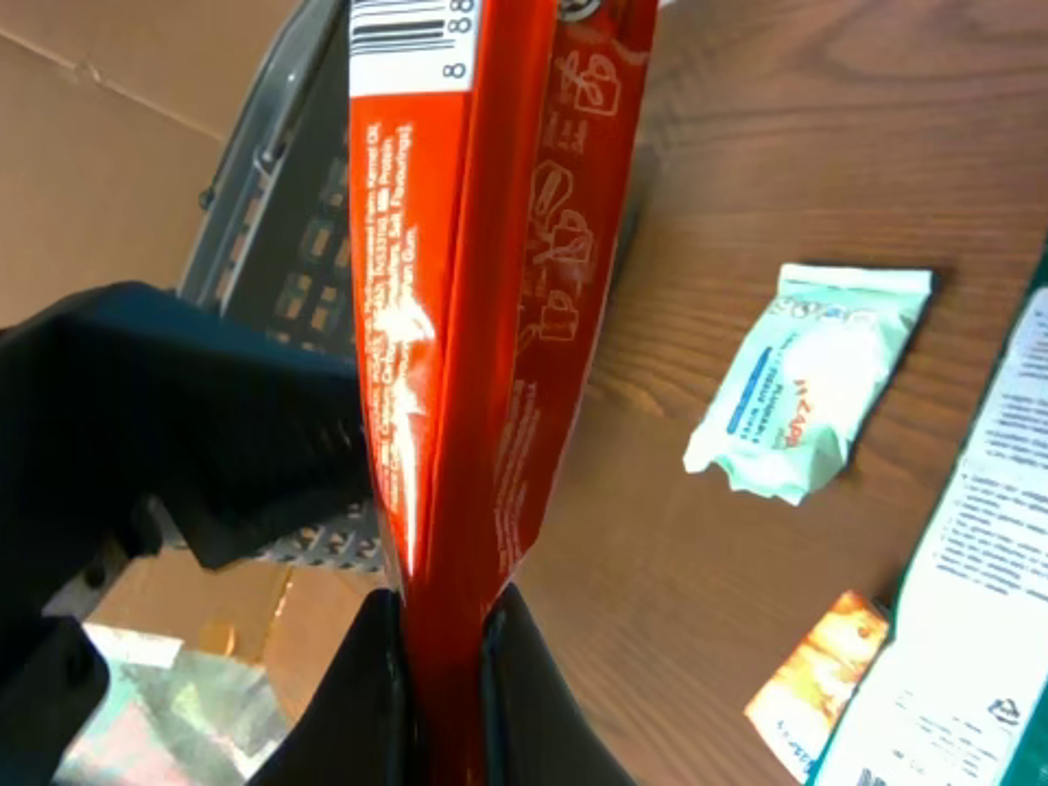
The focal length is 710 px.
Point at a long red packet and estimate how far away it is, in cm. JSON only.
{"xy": [483, 221], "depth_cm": 6.9}
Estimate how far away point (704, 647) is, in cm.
37.6
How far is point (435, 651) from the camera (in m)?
0.07
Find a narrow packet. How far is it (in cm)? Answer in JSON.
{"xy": [828, 337], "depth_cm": 34.2}
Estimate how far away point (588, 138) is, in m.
0.07
